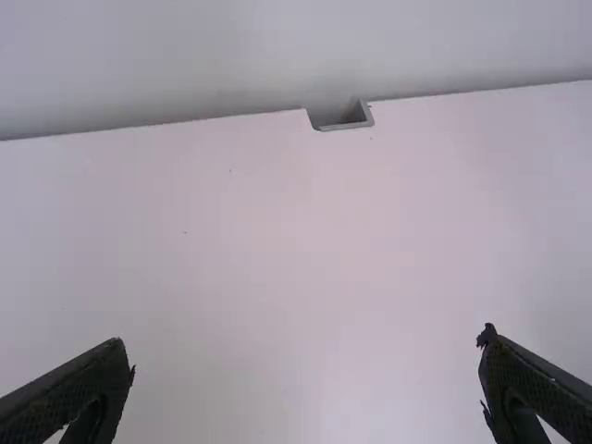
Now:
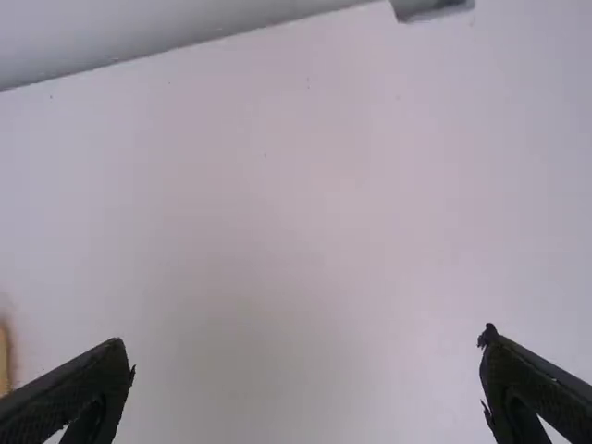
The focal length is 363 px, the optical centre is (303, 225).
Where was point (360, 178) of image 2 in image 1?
[272, 265]
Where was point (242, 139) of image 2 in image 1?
[163, 220]
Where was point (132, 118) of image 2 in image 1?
[50, 191]
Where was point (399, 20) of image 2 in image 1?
[314, 128]
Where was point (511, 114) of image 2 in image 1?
[401, 215]
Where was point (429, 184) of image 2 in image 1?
[333, 273]
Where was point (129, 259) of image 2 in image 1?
[24, 340]
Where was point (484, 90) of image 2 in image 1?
[380, 193]
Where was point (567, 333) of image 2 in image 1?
[443, 411]
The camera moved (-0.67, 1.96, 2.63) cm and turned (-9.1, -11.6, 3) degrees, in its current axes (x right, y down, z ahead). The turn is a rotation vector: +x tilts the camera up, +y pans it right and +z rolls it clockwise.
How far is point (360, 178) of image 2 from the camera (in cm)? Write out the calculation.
Match in image 1: (272, 265)
Lens distortion: small
With the camera's turn undone = (272, 265) rotated by (9.1, 11.6, -3) degrees = (346, 207)
Parallax in y = 207 - 178 = 29 px
Pixels from centre = 207 - 225 = -18 px
Depth = (focal length * move down - pixels from centre * move ahead) / parallax = (363 * 1.96 - (-18) * 2.63) / 29 = (711.48 - (-47.34)) / 29 = 758.82 / 29 = 26.2 cm
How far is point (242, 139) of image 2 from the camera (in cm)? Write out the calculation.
Match in image 1: (163, 220)
Lens distortion: small
With the camera's turn undone = (163, 220) rotated by (9.1, 11.6, -3) degrees = (240, 169)
Parallax in y = 169 - 139 = 30 px
Pixels from centre = 169 - 225 = -56 px
Depth = (focal length * move down - pixels from centre * move ahead) / parallax = (363 * 1.96 - (-56) * 2.63) / 30 = (711.48 - (-147.28)) / 30 = 858.76 / 30 = 28.6 cm
